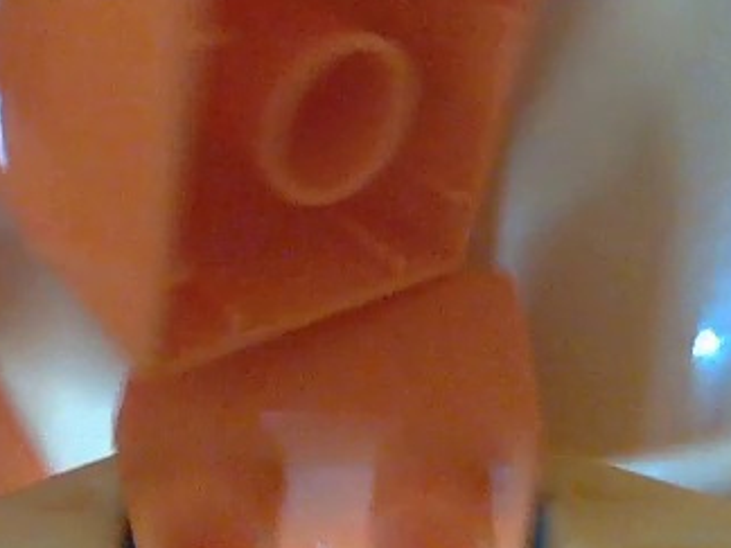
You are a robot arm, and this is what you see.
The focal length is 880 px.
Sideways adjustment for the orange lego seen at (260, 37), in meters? left 0.006 m
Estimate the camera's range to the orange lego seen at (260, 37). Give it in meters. approx. 0.060 m
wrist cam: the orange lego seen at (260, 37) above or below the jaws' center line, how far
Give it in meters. up 0.053 m
